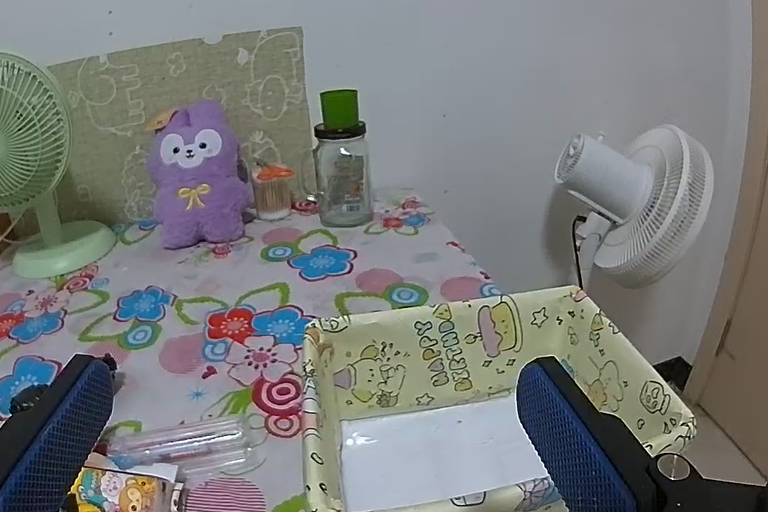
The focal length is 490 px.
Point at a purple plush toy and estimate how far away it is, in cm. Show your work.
Pixel: (199, 201)
Endpoints: (153, 179), (236, 168)
Apparent span = √((236 - 153)² + (179 - 168)²) = 84 px
Physical span ≈ 12.4 cm
Depth = focal length · physical span / apparent span = 490 · 12.4 / 84 = 72.3 cm
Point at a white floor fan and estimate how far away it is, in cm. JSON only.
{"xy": [647, 194], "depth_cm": 66.6}
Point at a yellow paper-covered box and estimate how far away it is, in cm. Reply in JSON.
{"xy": [386, 363], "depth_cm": 31.8}
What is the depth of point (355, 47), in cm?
75.0
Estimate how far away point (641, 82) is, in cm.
80.8
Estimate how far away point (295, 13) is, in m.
0.721
